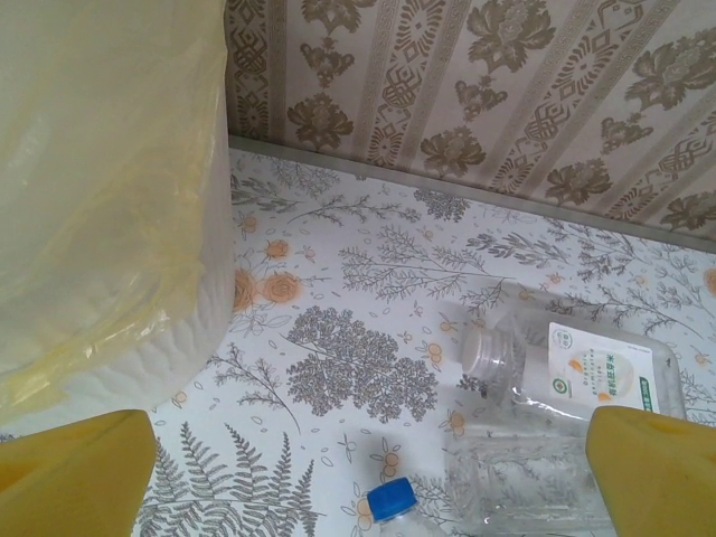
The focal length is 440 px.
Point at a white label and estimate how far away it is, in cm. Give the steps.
Pixel: (595, 369)
Endpoints: (548, 358), (654, 386)
Span in the image = √((654 − 548)² + (386 − 358)²) = 110 px
Actual span ≈ 8.5 cm
Distance from the camera = focal length × actual span ÷ span in the image = 440 × 8.5 ÷ 110 = 34.0 cm
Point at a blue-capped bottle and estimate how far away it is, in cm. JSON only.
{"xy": [394, 502], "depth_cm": 27.1}
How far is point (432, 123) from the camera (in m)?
0.43
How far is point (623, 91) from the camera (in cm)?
37.1
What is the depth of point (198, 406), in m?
0.32
